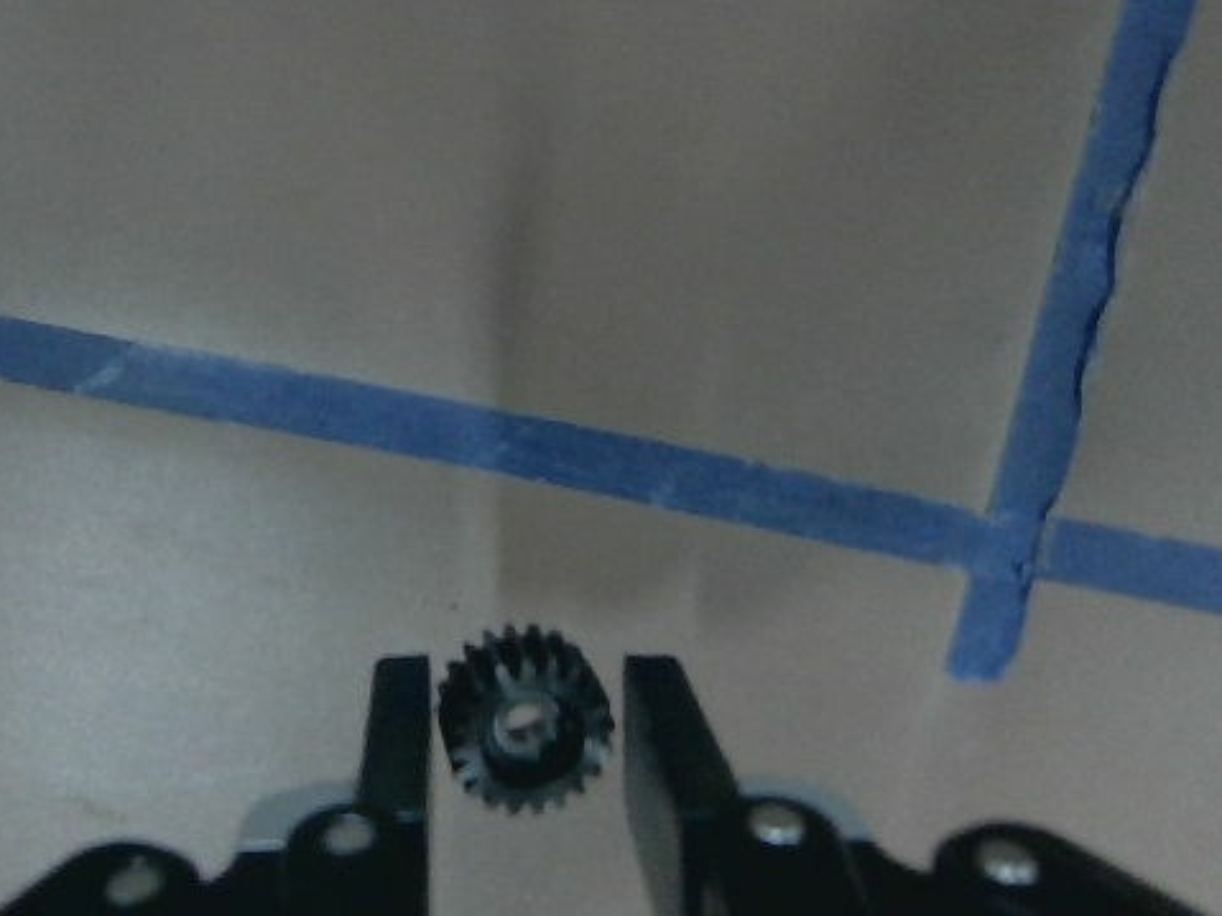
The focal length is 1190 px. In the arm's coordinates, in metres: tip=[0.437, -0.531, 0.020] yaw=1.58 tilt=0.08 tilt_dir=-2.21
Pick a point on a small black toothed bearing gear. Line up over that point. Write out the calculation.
Small black toothed bearing gear: pixel (526, 723)
Where the gripper would land: (526, 730)
Gap right in the picture ≈ 0.000 m
Gap up in the picture ≈ 0.004 m
Picture right, in the arm's axes = (cos(yaw), sin(yaw)) = (cos(1.58), sin(1.58)) = (-0.009, 1.000)
Picture up, in the arm's axes = (-sin(yaw), cos(yaw)) = (-1.000, -0.009)
Move = gap right × picture right + gap up × picture up = 0.000 × (-0.009, 1.000) + 0.004 × (-1.000, -0.009) = (-0.004, 0.000) m
Target = tip + move = (0.437, -0.531) + (-0.004, 0.000) = (0.433, -0.531) m
Distance to move = √((-0.004)² + 0.000²) = 0.004 m
Lined up to begin with (within 0.02 m)? 0.004 < 0.02, so yes
